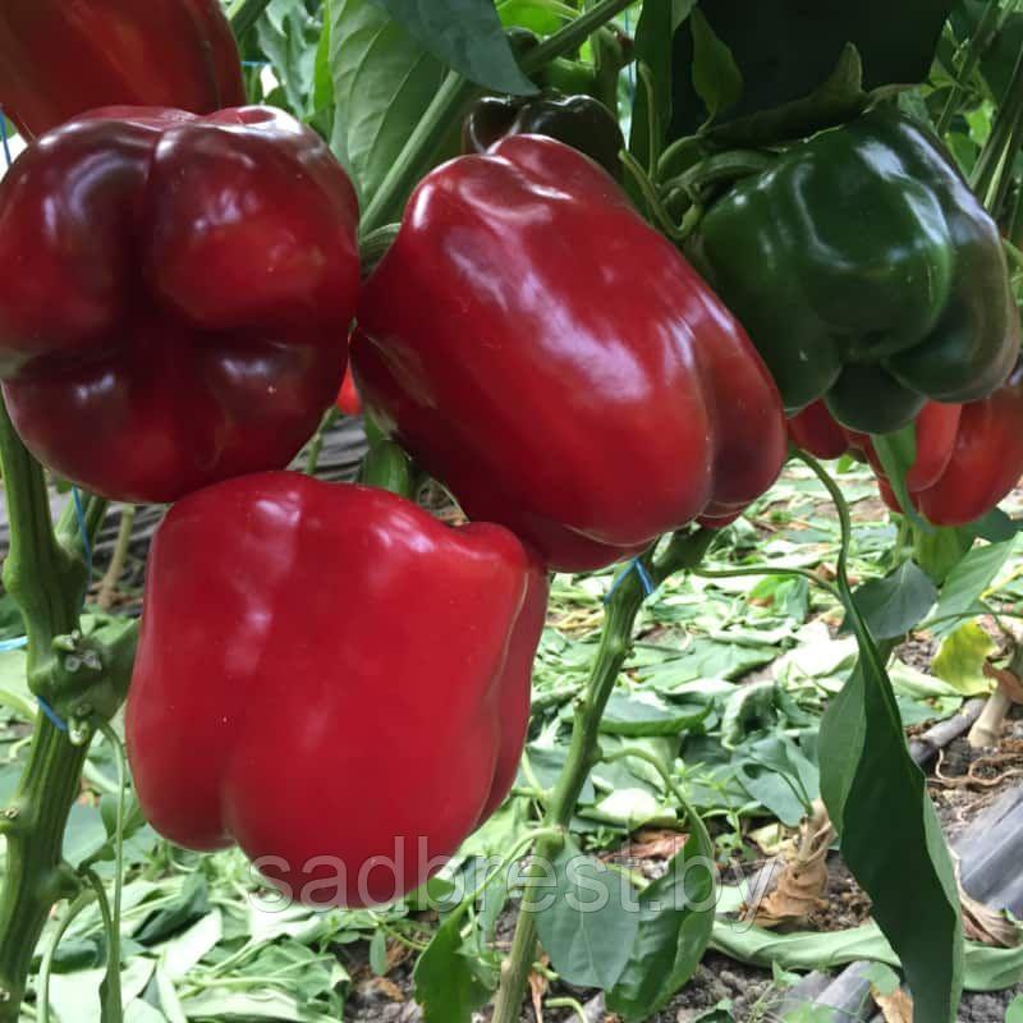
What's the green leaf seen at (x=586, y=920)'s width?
3.3cm wide.
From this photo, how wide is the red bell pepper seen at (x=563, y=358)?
It measures about 7.6cm.
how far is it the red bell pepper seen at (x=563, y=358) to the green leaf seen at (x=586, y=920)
Roughly 24.9cm in a straight line.
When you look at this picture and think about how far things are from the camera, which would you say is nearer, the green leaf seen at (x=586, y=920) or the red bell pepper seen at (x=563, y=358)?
That's the red bell pepper.
